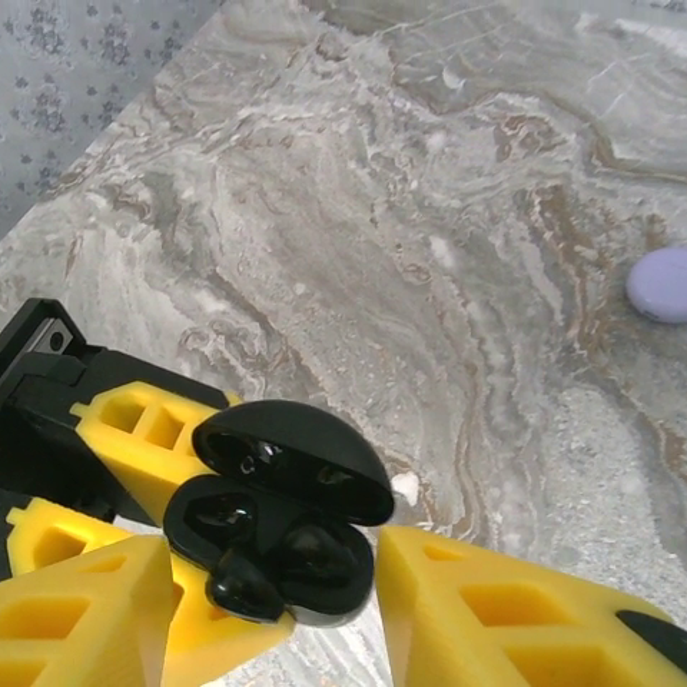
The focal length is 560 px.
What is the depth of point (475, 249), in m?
0.416
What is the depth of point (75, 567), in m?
0.078
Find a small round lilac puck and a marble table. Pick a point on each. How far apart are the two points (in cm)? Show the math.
Small round lilac puck: pixel (674, 282), depth: about 33.7 cm
Marble table: pixel (408, 215), depth: about 45.0 cm
Offset in the image plane: about 15.0 cm
Depth offset = 45.0 - 33.7 = 11.3 cm
Total distance = sqrt(offset in the image plane^2 + depth offset^2) = sqrt(15.0^2 + 11.3^2) = 18.8 cm
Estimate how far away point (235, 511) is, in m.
0.124
